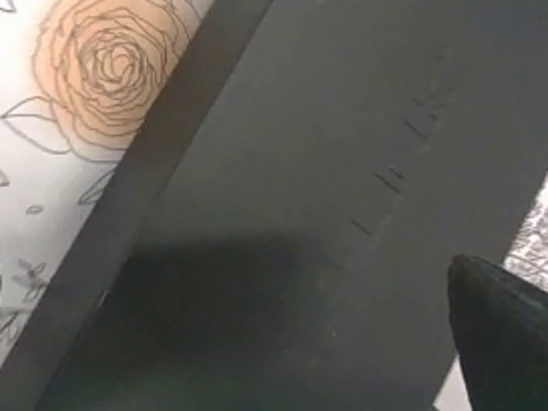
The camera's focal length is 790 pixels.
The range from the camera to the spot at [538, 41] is 20.3 cm.
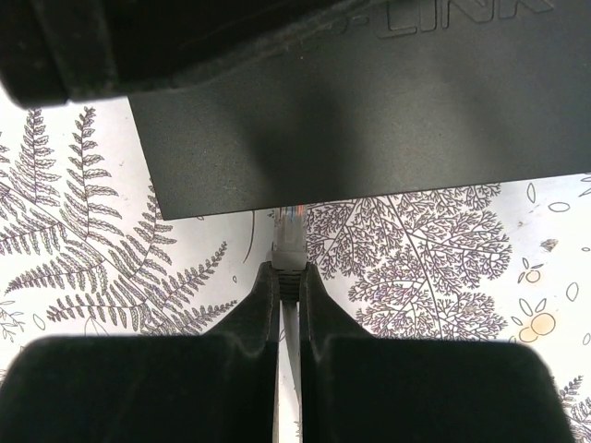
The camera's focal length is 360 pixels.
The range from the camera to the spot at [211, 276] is 15.7 cm.
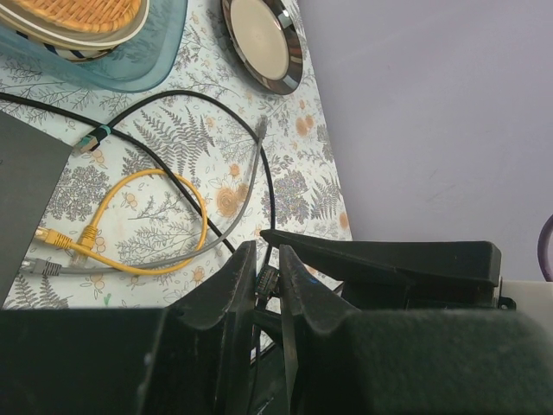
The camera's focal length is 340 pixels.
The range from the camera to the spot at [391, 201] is 77.9 cm.
